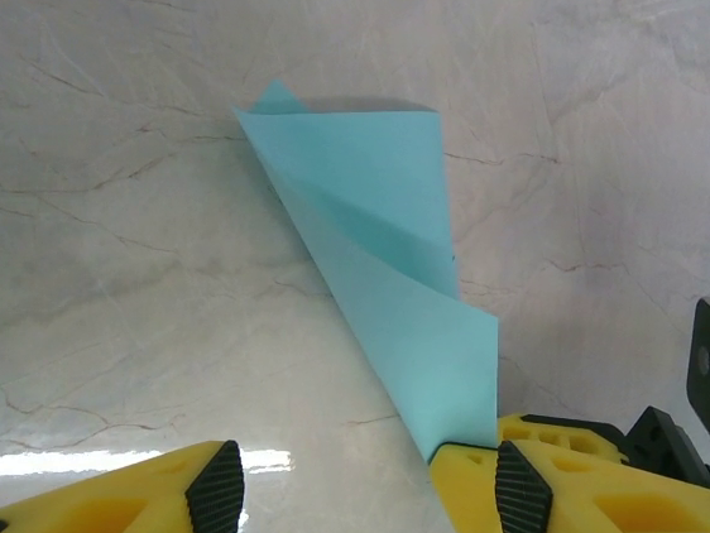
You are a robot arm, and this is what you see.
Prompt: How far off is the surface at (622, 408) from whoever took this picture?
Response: 28.3 cm

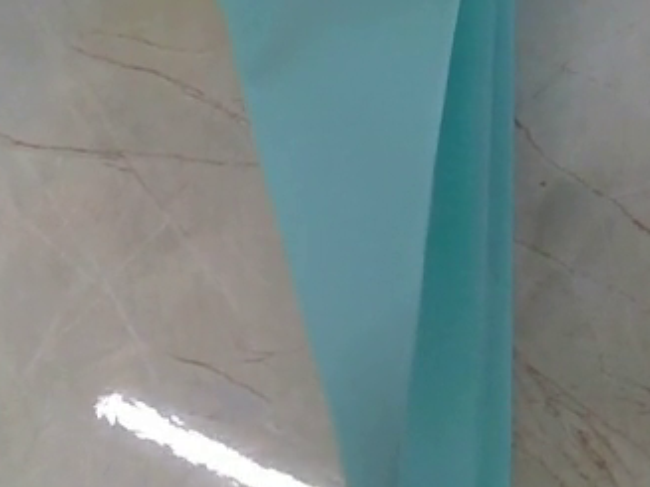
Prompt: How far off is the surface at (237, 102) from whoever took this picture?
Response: 12.8 cm

